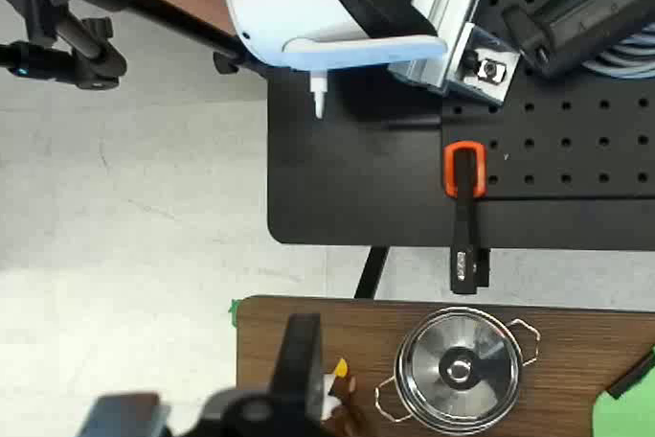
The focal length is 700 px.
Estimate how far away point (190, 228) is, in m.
1.431
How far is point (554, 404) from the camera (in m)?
0.580
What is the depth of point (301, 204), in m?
0.555
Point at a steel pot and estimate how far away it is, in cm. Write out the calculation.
Location: (458, 366)
Edge pixels: (442, 433), (472, 308)
Apparent size = √((472 - 442)² + (433 - 308)²) = 129 px
Real size ≈ 10.5 cm
Depth = focal length · real size / apparent size = 700 · 10.5 / 129 = 57.0 cm
